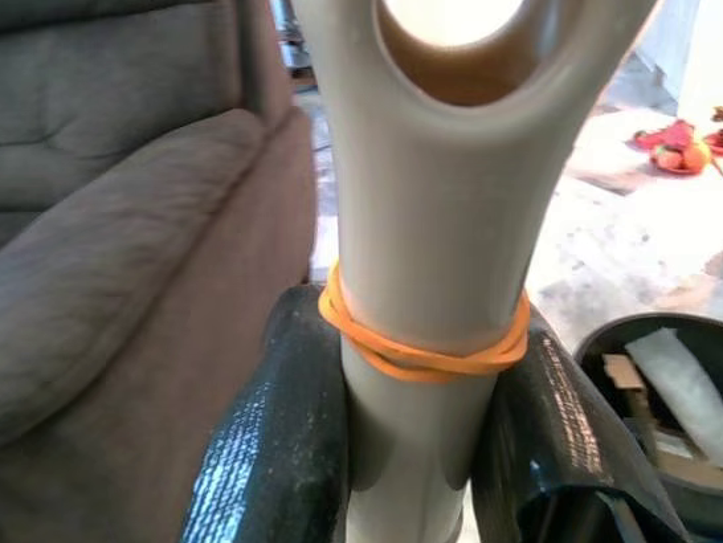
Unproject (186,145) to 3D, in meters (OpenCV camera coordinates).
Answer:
(-0.275, -0.198, 0.851)

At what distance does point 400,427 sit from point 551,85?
1.71 inches

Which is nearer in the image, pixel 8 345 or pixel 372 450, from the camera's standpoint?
pixel 372 450

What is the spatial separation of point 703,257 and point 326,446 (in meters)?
1.455

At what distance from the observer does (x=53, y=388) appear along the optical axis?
501 mm

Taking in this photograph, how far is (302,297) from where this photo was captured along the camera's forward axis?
8.4cm

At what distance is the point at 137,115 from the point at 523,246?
0.960 m

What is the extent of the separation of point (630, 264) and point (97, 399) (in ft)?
3.871

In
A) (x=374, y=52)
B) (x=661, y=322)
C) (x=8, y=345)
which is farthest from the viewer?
(x=661, y=322)

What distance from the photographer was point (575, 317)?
116.4cm

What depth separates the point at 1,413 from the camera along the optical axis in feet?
1.580

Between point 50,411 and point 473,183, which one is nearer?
point 473,183

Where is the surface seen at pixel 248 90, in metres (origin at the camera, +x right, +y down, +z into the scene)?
(-0.208, -0.333, 1.000)

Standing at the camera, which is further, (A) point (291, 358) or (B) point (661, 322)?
(B) point (661, 322)

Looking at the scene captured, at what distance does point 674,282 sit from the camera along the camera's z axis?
1.209 metres

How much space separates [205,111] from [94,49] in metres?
0.199

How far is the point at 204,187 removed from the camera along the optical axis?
810 millimetres

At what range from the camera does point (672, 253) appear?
4.245ft

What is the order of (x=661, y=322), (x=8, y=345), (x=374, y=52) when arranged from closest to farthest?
1. (x=374, y=52)
2. (x=8, y=345)
3. (x=661, y=322)

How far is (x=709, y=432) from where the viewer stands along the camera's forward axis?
74.0 centimetres

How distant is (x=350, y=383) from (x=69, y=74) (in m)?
1.025

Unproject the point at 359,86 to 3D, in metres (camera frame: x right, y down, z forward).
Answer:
(0.000, -0.020, 0.058)

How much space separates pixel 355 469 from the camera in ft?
0.257
